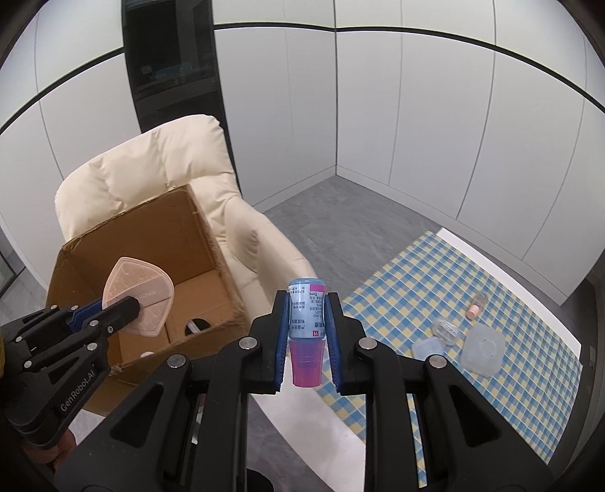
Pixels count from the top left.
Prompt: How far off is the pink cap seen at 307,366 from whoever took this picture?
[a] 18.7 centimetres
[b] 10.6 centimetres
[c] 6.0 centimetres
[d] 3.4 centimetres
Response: [b]

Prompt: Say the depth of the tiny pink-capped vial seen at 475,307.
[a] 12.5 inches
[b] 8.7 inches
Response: [a]

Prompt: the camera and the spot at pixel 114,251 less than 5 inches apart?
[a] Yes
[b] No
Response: [b]

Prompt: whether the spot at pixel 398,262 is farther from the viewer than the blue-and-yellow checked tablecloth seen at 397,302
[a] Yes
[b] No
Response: [a]

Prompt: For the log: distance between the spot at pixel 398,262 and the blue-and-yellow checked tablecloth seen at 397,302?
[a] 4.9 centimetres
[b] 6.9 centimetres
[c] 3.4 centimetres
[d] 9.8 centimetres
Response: [d]

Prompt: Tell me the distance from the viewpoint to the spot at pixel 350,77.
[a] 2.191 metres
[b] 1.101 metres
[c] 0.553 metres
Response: [b]

